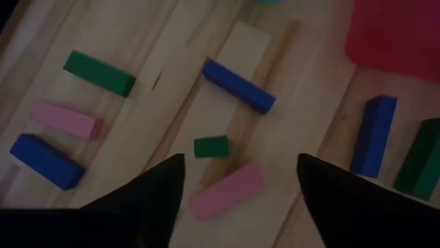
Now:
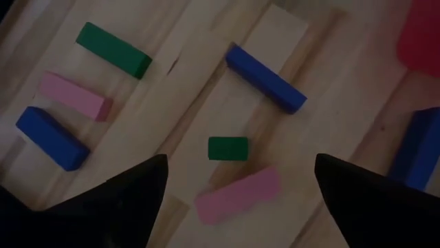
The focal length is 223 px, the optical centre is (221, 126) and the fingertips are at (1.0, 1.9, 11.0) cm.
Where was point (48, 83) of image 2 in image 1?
[39, 109]
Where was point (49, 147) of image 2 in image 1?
[46, 169]
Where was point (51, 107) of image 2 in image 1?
[44, 132]
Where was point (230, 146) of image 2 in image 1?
[213, 145]
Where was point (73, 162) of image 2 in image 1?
[69, 181]
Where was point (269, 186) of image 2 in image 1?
[253, 179]
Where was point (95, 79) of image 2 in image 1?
[84, 102]
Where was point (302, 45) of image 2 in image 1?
[268, 54]
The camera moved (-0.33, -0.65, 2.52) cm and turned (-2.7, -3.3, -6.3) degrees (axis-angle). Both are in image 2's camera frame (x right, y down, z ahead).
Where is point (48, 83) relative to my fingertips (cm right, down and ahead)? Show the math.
In image 1: (39, 109)
Lens distortion: small
Corrected for the turn = (39, 109) rotated by (2.7, 3.3, 6.3) degrees = (62, 81)
Parallax in x = 62 - 48 = 14 px
Pixels from centre = 62 - 221 = -159 px
Depth = (focal length * move right - pixels from centre * move ahead) / parallax = (223 * (-0.33) - (-159) * 2.52) / 14 = (-73.59 - (-400.68)) / 14 = 327.09 / 14 = 23.4 cm
Right of the camera ~ -18.4 cm
Down from the camera ~ -4.6 cm
From the fingertips = (right, down, depth) - fingertips = (-18.4, -4.6, 23.4) - (1.0, 1.9, 11.0) = (-19.4, -6.5, 12.4) cm
Between the fingers? no
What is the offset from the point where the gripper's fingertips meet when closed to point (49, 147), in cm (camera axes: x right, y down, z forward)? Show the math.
In image 1: (46, 169)
Lens distortion: small
Corrected for the turn = (46, 169) rotated by (2.7, 3.3, 6.3) degrees = (64, 139)
Parallax in x = 64 - 49 = 15 px
Pixels from centre = 64 - 221 = -157 px
Depth = (focal length * move right - pixels from centre * move ahead) / parallax = (223 * (-0.33) - (-157) * 2.52) / 15 = (-73.59 - (-395.64)) / 15 = 322.05 / 15 = 21.5 cm
Right of the camera ~ -16.8 cm
Down from the camera ~ 2.1 cm
From the fingertips = (right, down, depth) - fingertips = (-16.8, 2.1, 21.5) - (1.0, 1.9, 11.0) = (-17.8, 0.2, 10.5) cm
Between the fingers? no
